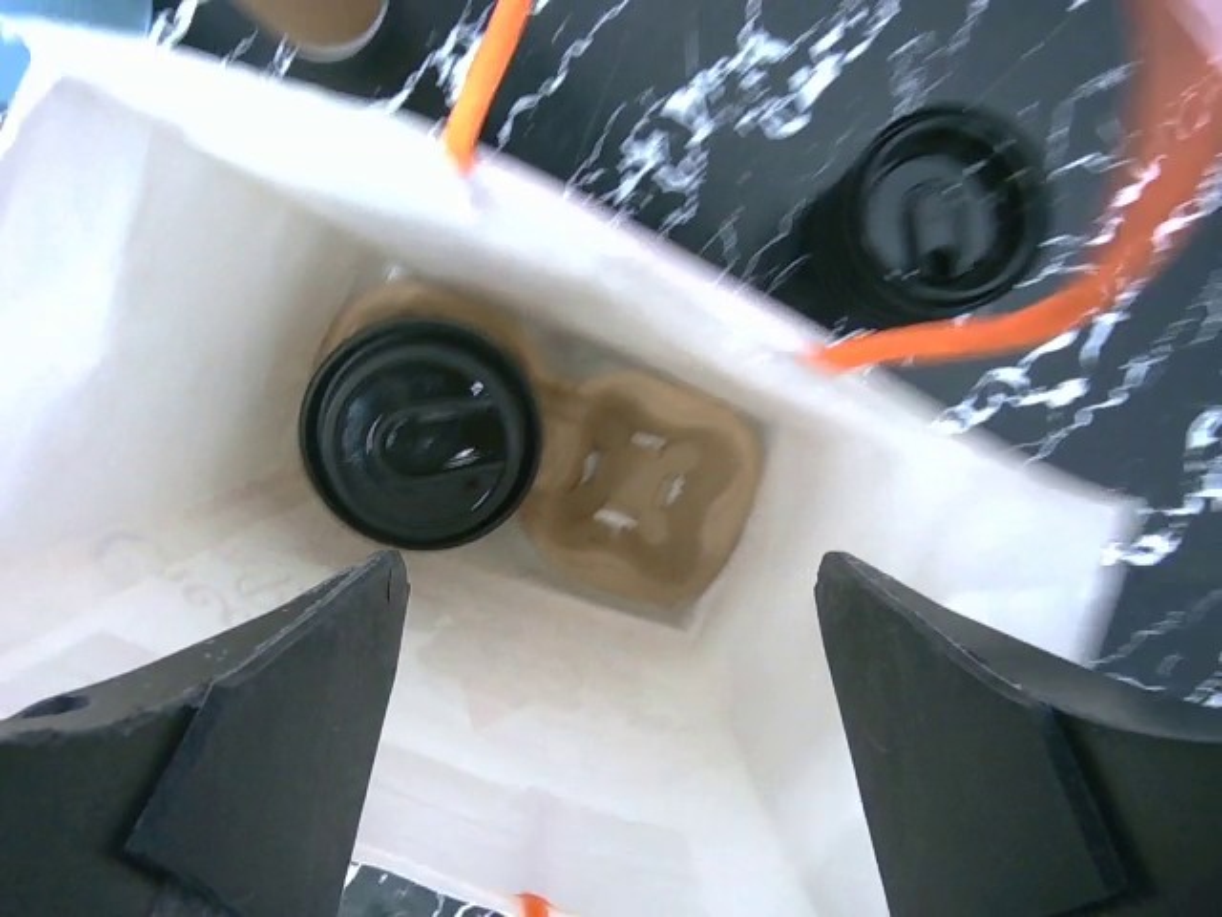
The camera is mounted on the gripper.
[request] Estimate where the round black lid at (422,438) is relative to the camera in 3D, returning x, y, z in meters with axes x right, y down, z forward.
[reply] [-0.072, -0.010, 0.275]
